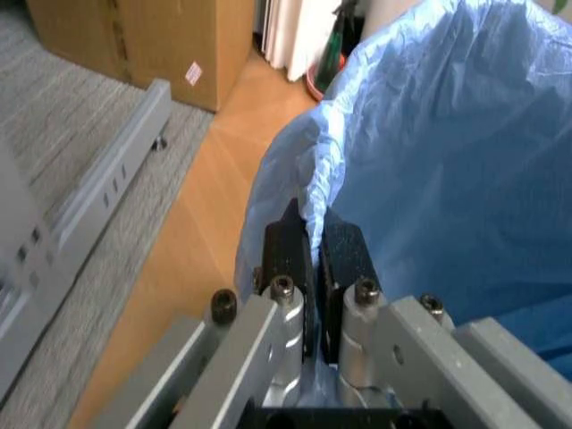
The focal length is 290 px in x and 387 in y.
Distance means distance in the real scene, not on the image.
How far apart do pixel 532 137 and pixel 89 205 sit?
0.612 m

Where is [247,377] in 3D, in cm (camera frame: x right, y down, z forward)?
(-0.9, 2.9, 6.8)

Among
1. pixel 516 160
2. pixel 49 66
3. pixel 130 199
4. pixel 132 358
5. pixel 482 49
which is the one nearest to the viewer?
pixel 482 49

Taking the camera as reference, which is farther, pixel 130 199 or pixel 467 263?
pixel 130 199

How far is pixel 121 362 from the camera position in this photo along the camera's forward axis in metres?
0.462

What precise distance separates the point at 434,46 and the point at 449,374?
148 millimetres

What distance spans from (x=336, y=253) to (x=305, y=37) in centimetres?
95.4

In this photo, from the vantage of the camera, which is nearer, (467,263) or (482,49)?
(482,49)

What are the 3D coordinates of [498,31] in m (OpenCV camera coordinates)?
(0.117, -0.075, 0.157)

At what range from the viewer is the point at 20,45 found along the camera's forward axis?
848mm

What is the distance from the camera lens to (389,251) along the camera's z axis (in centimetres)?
23.8

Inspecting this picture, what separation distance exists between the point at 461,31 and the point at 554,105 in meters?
0.064

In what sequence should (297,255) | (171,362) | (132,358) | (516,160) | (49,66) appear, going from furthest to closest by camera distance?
(49,66) > (132,358) > (516,160) > (297,255) > (171,362)

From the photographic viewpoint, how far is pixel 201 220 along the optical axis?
635 millimetres

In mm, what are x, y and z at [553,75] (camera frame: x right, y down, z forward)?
(148, -57, 158)

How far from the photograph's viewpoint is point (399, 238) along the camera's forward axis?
0.233 metres

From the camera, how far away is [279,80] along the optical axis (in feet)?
3.259

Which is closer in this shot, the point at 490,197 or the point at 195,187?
the point at 490,197

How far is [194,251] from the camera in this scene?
59.3cm

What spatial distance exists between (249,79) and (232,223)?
47.5 cm

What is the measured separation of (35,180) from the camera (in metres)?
0.611

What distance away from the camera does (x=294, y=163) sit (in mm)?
127

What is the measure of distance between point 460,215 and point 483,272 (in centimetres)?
3.8
